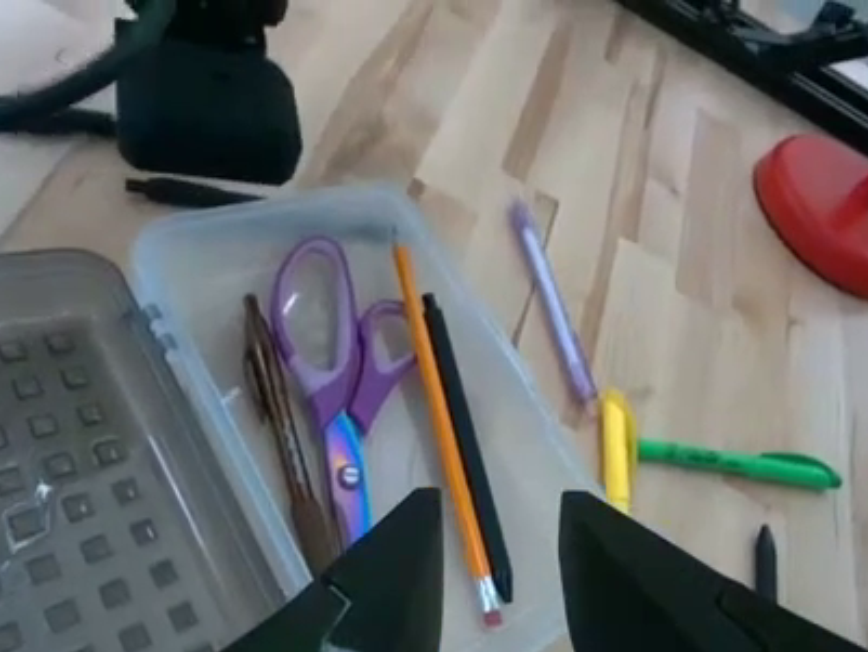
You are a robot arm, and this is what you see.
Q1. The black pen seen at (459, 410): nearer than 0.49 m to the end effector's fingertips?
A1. Yes.

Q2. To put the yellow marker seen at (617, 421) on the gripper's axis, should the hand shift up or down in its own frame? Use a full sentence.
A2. To aim directly at the yellow marker seen at (617, 421), the end effector must shift, in its own frame, down.

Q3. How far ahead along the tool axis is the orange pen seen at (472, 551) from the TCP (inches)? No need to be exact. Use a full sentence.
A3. Counting only the direction the gripper points, the orange pen seen at (472, 551) is ahead of the jaw tips by 6 in.

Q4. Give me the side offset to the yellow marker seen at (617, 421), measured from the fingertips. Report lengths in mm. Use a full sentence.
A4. The left-right offset of the yellow marker seen at (617, 421) with respect to the end effector is 80 mm to the right.

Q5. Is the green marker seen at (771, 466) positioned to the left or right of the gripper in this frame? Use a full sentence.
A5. The green marker seen at (771, 466) lies to the gripper's right.

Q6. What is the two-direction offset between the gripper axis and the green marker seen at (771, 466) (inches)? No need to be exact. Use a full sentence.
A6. To center the green marker seen at (771, 466) on the tool axis, the gripper moves 7 in to the right and 4 in down.

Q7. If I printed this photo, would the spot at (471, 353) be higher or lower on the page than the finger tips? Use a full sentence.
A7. The spot at (471, 353) is higher in the photo.

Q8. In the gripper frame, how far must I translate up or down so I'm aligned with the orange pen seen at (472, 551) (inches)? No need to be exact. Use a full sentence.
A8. The TCP, moving up or down in the gripper's frame to center on the orange pen seen at (472, 551), needs to go 4 in down.

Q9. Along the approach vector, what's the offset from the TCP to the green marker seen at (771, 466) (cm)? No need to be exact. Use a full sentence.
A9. Along where the gripper points, the separation between its tips and the green marker seen at (771, 466) is 25 cm.

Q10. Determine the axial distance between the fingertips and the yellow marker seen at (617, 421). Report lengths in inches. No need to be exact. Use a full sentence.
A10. Along where the gripper points, the separation between its tips and the yellow marker seen at (617, 421) is 9 in.

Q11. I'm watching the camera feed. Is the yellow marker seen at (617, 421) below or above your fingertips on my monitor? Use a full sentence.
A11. In the 2D image, the yellow marker seen at (617, 421) is above the fingertips.

